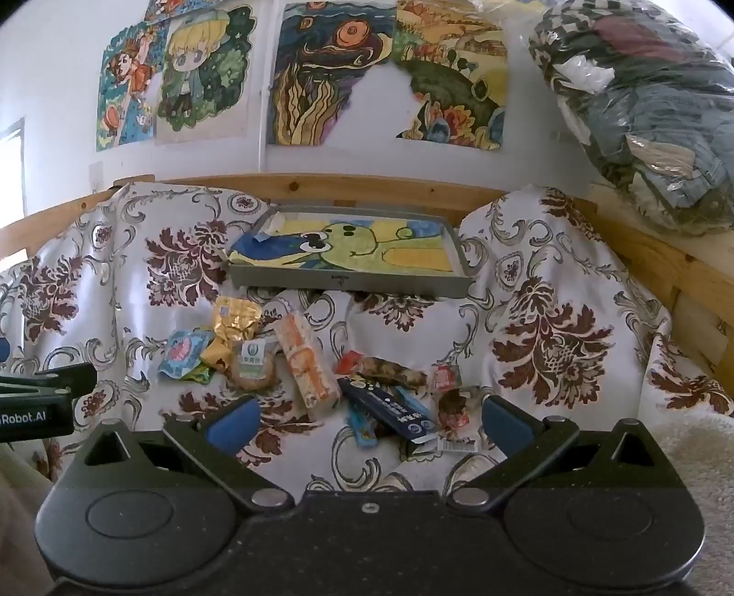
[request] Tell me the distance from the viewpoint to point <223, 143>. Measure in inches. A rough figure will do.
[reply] 27 inches.
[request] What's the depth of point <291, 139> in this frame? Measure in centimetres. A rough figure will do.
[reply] 68 centimetres.
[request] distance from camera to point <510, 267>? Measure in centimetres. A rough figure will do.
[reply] 50 centimetres.
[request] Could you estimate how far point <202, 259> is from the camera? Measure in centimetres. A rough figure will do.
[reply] 50 centimetres.
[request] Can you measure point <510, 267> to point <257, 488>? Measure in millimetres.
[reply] 519 millimetres.
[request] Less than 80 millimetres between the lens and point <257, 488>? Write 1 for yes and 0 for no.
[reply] 1
